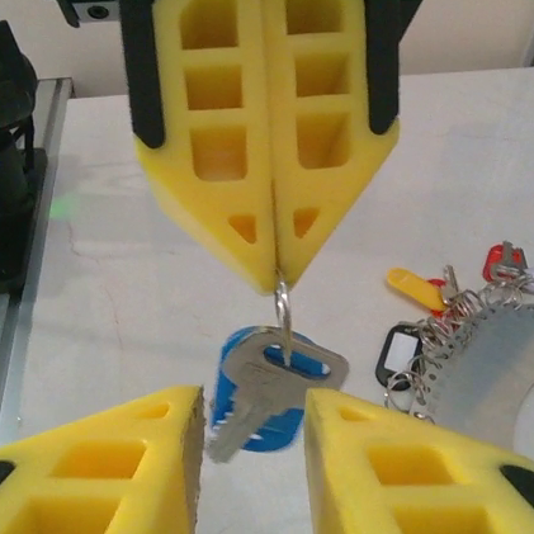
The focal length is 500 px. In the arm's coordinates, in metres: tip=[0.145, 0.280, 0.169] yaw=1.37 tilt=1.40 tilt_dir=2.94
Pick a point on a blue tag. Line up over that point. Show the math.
Blue tag: at (279, 430)
Spot straight below the gripper: below the picture
Error right in the picture ≈ 0.008 m
Error up in the picture ≈ 0.018 m
Picture right, in the arm's axes = (cos(yaw), sin(yaw)) = (cos(1.37), sin(1.37)) = (0.199, 0.980)
Picture up, in the arm's axes = (-sin(yaw), cos(yaw)) = (-0.980, 0.199)
Move = error right × picture right + error up × picture up = 0.008 × (0.199, 0.980) + 0.018 × (-0.980, 0.199) = (-0.016, 0.011) m
Goal = tip + move = (0.145, 0.280) + (-0.016, 0.011) = (0.129, 0.291) m
Distance to move = √((-0.016)² + 0.011²) = 0.019 m
Already lined up (within 0.02 m)? 0.019 < 0.02, so yes
